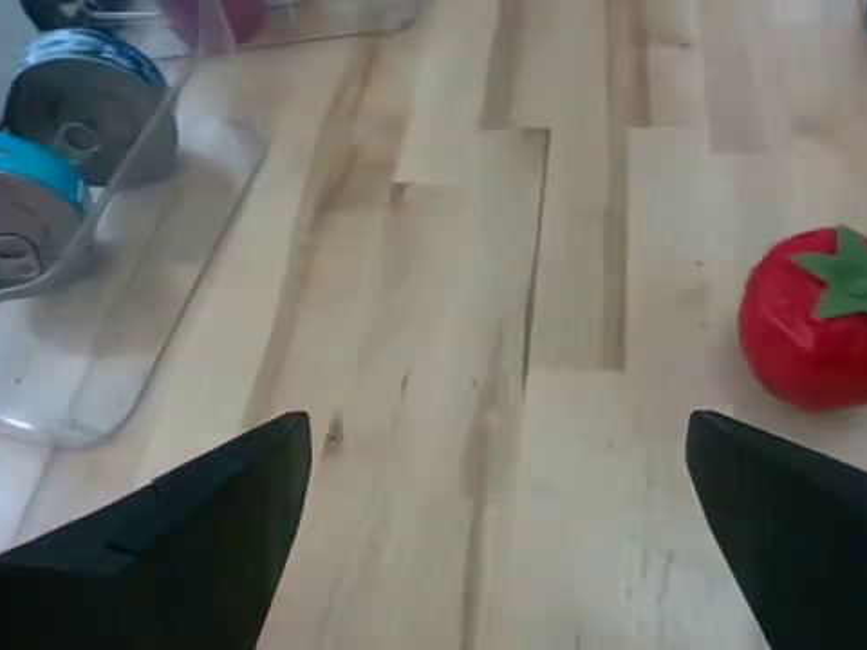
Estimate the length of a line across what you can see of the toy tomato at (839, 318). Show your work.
Real span: about 6.4 cm
Endpoints: (817, 409), (860, 236)
Span in the image = sqrt((860 - 817)^2 + (409 - 236)^2) = 178 px
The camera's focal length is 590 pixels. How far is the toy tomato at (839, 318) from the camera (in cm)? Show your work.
Distance from the camera = focal length * real span / span in the image = 590 * 6.4 / 178 = 21.2 cm
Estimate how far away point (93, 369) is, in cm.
30.6
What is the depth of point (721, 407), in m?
0.25
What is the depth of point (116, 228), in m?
0.36
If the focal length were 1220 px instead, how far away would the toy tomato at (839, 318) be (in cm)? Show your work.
Distance from the camera = focal length * real span / span in the image = 1220 * 6.4 / 178 = 43.9 cm
